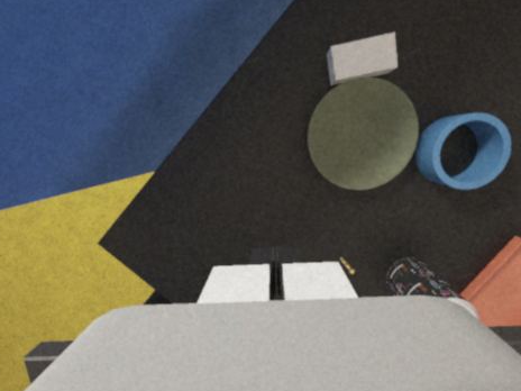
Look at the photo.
sideways move needed to align with the roll of tape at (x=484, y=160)? Use cm. Use a full sentence.
Answer: The off-center distance of the roll of tape from the gripper centerline is 28.5cm to the right.
sideways move needed to align with the plate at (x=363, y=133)? Use cm. Use a full sentence.
Answer: The off-center distance of the plate from the gripper centerline is 12.7cm to the right.
sideways move needed to align with the block at (x=362, y=58)? Use cm. Use a full sentence.
Answer: The off-center distance of the block at (x=362, y=58) from the gripper centerline is 10.8cm to the right.
sideways move needed to align with the spot at pixel (x=184, y=10)? Use cm. Use a full sentence.
Answer: The off-center distance of the spot at pixel (x=184, y=10) from the gripper centerline is 12.4cm to the left.
sideways move needed to align with the spot at pixel (x=478, y=18)? Use cm. Use a full sentence.
Answer: The off-center distance of the spot at pixel (x=478, y=18) from the gripper centerline is 26.1cm to the right.
How far forward must the end effector still travel before its fingertips draw level with the roll of tape? Use cm. Use a full sentence.
Answer: Along the gripper's pointing direction, the roll of tape lies ahead of the fingertips by 26.6cm.
